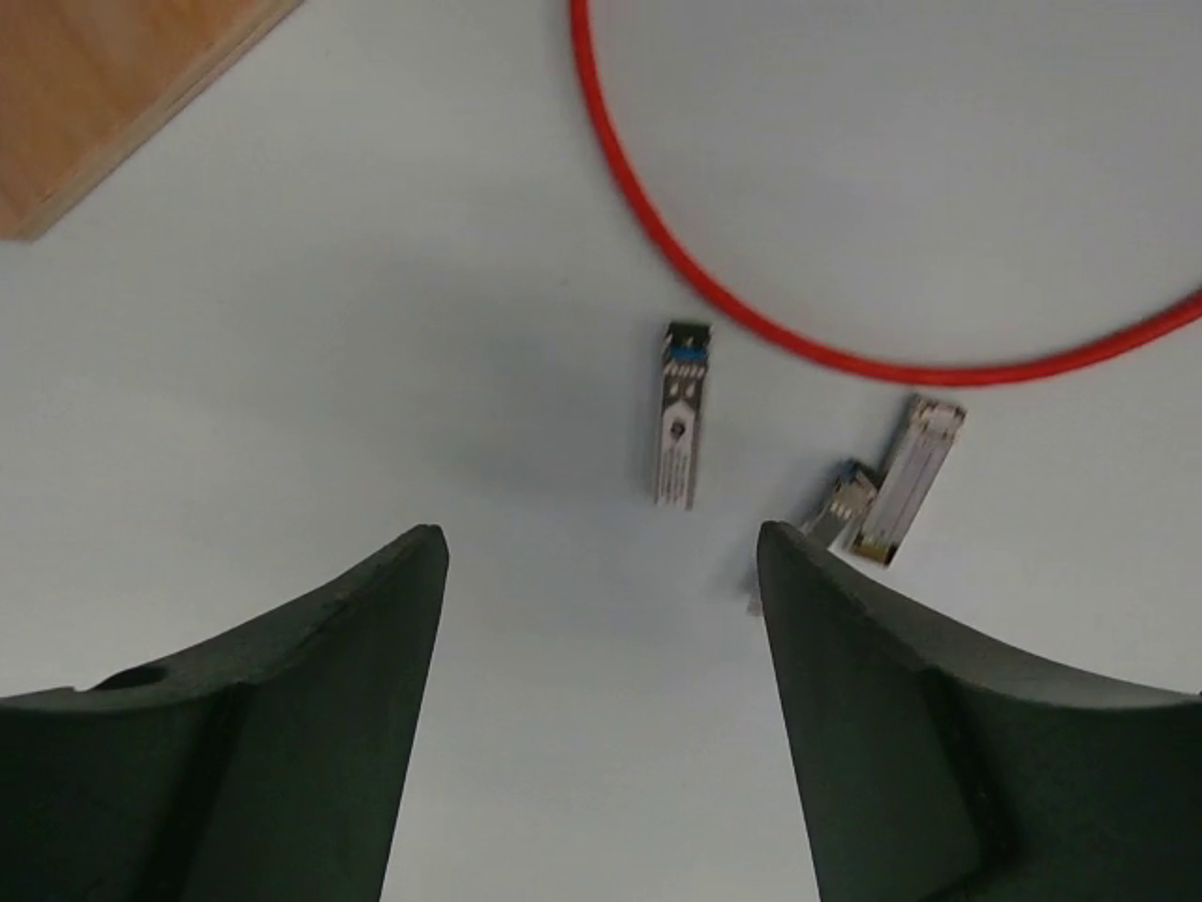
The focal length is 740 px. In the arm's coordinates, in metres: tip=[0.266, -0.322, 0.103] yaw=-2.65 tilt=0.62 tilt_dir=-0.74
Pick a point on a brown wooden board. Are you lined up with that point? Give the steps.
Brown wooden board: pixel (94, 70)
Spot straight below the gripper: (667, 429)
Gap right in the picture ≈ -0.181 m
Gap up in the picture ≈ 0.111 m
Picture right, in the arm's axes = (cos(yaw), sin(yaw)) = (cos(-2.65), sin(-2.65)) = (-0.882, -0.472)
Picture up, in the arm's axes = (-sin(yaw), cos(yaw)) = (0.472, -0.882)
Move = gap right × picture right + gap up × picture up = -0.181 × (-0.882, -0.472) + 0.111 × (0.472, -0.882) = (0.212, -0.012) m
Target = tip + move = (0.266, -0.322) + (0.212, -0.012) = (0.478, -0.334) m
Distance to move = √(0.212² + (-0.012)²) = 0.212 m
Lined up (within 0.02 m)? 0.212 ≥ 0.02, so no
